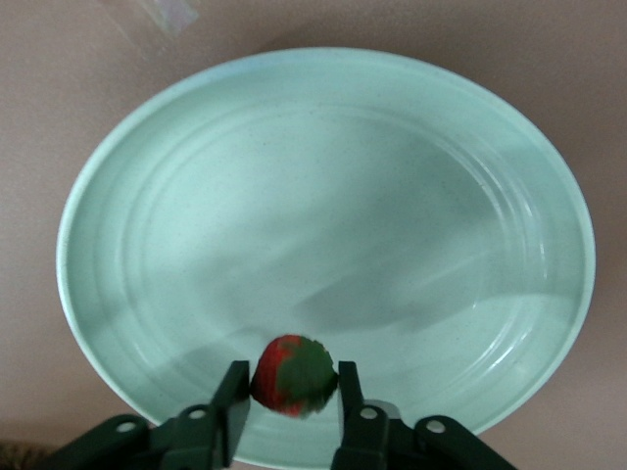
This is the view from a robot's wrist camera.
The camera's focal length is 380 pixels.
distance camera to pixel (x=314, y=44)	12.1 centimeters
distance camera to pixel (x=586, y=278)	13.5 centimeters
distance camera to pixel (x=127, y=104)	13.2 centimeters
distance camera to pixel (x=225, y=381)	14.1 centimeters
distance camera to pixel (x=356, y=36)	12.0 centimeters
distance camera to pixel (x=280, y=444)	19.3 centimeters
